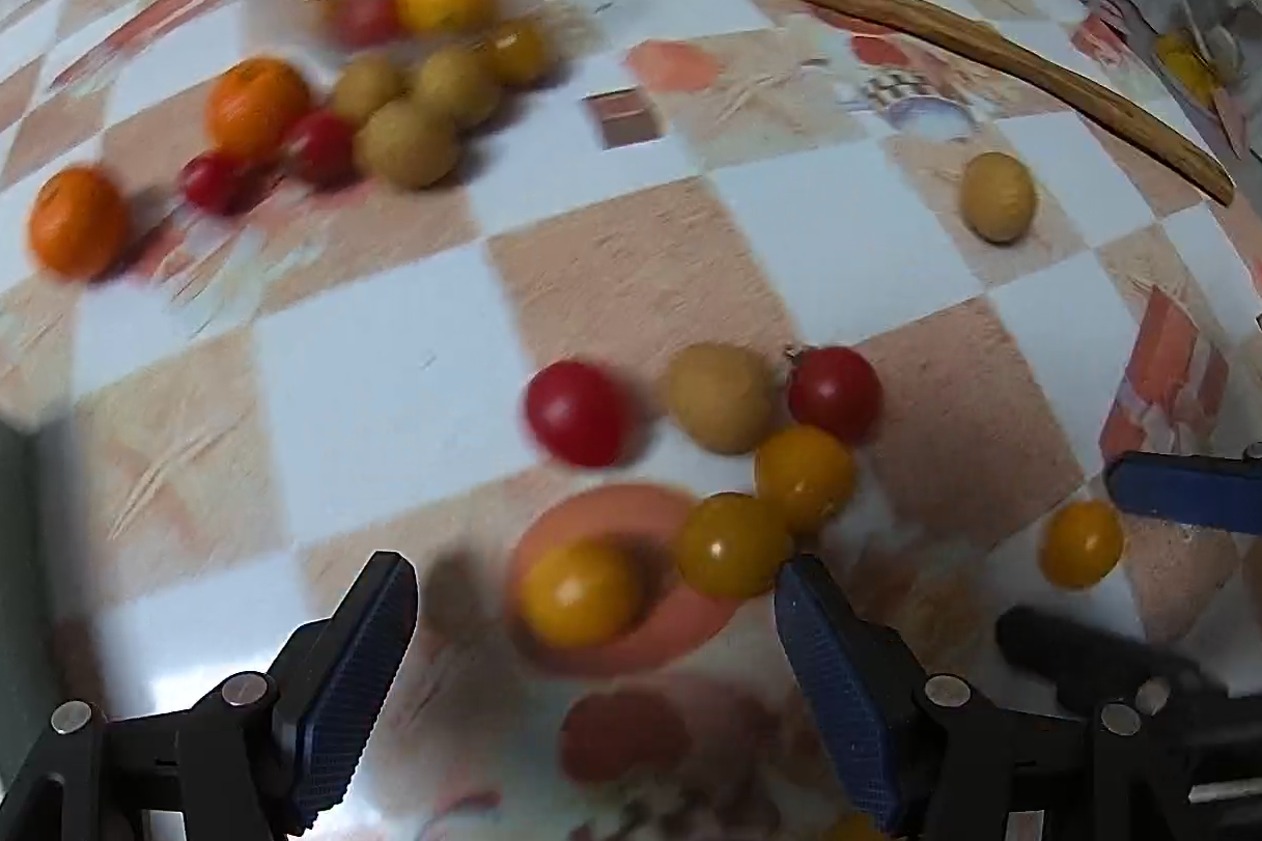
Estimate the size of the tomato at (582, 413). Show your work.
Real size ≈ 2.2 cm
Endpoints: (524, 395), (628, 429)
Size in the image = √((628 - 524)² + (429 - 395)²) = 109 px
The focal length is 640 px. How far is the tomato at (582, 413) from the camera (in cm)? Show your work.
Depth = focal length × real size / size in the image = 640 × 2.2 / 109 = 12.9 cm
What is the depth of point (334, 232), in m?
0.166
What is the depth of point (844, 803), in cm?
11.1
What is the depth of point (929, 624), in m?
0.126
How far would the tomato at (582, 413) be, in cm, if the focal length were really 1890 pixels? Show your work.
Depth = focal length × real size / size in the image = 1890 × 2.2 / 109 = 38.1 cm
